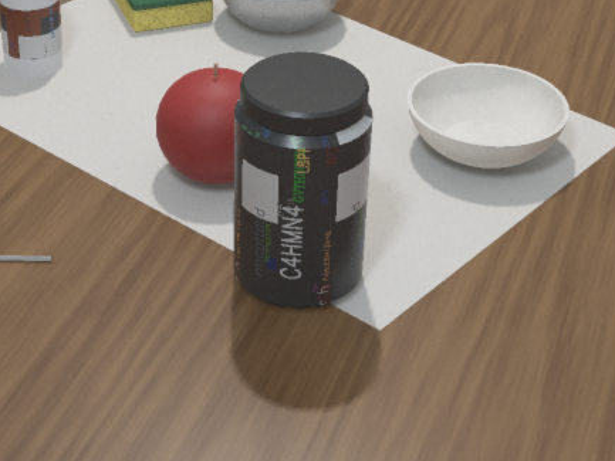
<question>What distance separates the bowl at (487, 114) from the camera? Reply in plain English.</question>
<answer>From where the picture was taken, the bowl at (487, 114) is about 106.6 cm away.</answer>
<question>Let me check the distance from the spot at (391, 203) to the bowl at (487, 114). Reply in plain English.</question>
<answer>The 3D distance between the spot at (391, 203) and the bowl at (487, 114) comes to 12.9 cm.</answer>
<question>Need depth of the jar at (301, 179) from the camera. Reply in plain English.</question>
<answer>In this image, the depth of the jar at (301, 179) is roughly 82.9 cm.</answer>
<question>In terms of distance from the camera, does the spot at (439, 105) exceed the spot at (154, 382)?</question>
<answer>Yep</answer>
<question>camera distance: the bottle at (30, 12) less than the spot at (284, 250)?</question>
<answer>Nope</answer>
<question>How much is the distance from the spot at (455, 146) to the jar at (301, 179)? Reply in plain English.</question>
<answer>The distance of the spot at (455, 146) from the jar at (301, 179) is about 18.8 cm.</answer>
